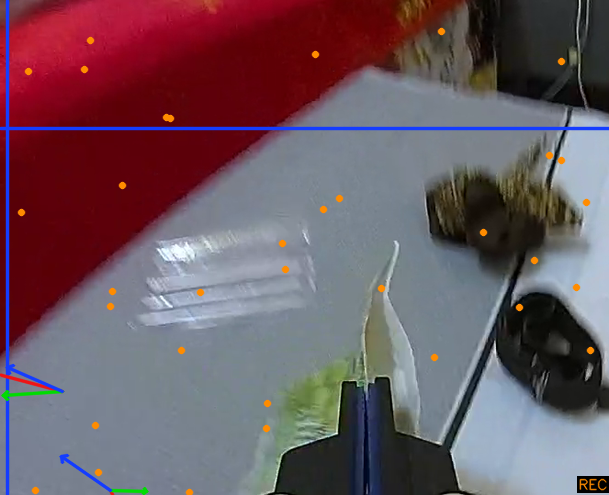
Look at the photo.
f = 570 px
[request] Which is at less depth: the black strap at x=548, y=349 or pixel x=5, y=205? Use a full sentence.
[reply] Between pixel x=5, y=205 and the black strap at x=548, y=349, the nearer to the camera turns out to be the black strap at x=548, y=349.
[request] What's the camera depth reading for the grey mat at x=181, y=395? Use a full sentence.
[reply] The depth at the grey mat at x=181, y=395 is 26.4 cm.
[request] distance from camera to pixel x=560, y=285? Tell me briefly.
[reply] Pixel x=560, y=285 sits 29.2 cm from the camera.
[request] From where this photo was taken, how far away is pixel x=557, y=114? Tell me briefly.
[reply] In camera coordinates, pixel x=557, y=114 has a depth of 49.3 cm.
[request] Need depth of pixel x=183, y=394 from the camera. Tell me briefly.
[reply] The image puts pixel x=183, y=394 at a depth of 26.5 cm.
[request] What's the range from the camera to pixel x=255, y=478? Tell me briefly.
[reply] Looking through the camera, pixel x=255, y=478 is about 21.9 cm away.
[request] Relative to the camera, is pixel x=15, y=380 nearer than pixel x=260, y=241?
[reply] yes
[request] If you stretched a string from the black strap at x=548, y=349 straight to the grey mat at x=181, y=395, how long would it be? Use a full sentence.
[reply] The vector from the black strap at x=548, y=349 to the grey mat at x=181, y=395 has a length of 17.2 cm.
